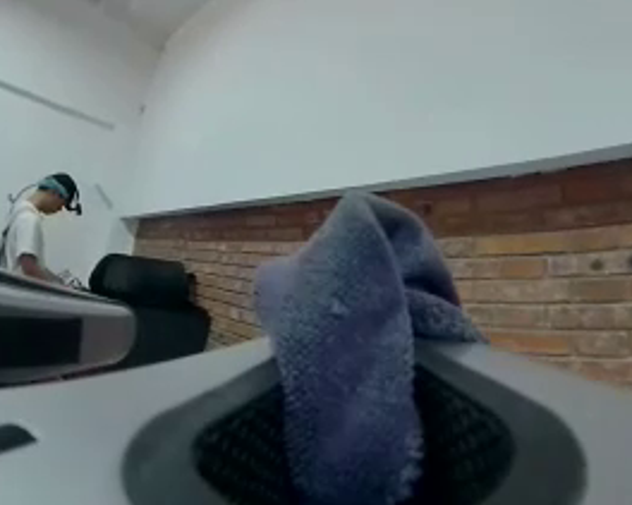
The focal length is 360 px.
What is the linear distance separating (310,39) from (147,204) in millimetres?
1639

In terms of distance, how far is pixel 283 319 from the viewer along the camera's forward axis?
9.3cm

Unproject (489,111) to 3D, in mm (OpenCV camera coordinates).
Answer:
(415, -324, 753)

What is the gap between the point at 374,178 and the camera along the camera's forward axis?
1.000 metres

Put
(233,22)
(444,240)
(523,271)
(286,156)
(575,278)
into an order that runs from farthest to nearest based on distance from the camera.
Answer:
1. (233,22)
2. (286,156)
3. (444,240)
4. (523,271)
5. (575,278)

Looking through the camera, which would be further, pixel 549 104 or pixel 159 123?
pixel 159 123

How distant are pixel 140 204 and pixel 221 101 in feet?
3.671

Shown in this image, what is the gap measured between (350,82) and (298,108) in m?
0.267

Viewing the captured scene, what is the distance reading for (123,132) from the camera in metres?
2.918

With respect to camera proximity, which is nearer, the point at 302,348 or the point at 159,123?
the point at 302,348

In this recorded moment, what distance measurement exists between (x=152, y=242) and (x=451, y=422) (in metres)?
2.796

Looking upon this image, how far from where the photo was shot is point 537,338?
77.9cm

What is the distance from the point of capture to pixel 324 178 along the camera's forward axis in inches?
45.33

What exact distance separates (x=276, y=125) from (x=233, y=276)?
2.408ft

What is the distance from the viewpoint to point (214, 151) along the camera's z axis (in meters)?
1.759

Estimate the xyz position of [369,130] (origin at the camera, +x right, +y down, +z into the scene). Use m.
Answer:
(0.158, -0.360, 1.027)

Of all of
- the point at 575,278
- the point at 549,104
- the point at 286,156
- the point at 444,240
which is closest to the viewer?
the point at 549,104

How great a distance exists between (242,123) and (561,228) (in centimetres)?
136.3

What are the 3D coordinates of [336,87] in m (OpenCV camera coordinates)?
(0.062, -0.565, 1.157)

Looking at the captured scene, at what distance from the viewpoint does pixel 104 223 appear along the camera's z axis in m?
2.841

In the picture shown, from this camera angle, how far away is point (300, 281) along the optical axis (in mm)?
94

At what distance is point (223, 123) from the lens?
1.740 m

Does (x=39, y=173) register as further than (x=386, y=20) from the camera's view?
Yes
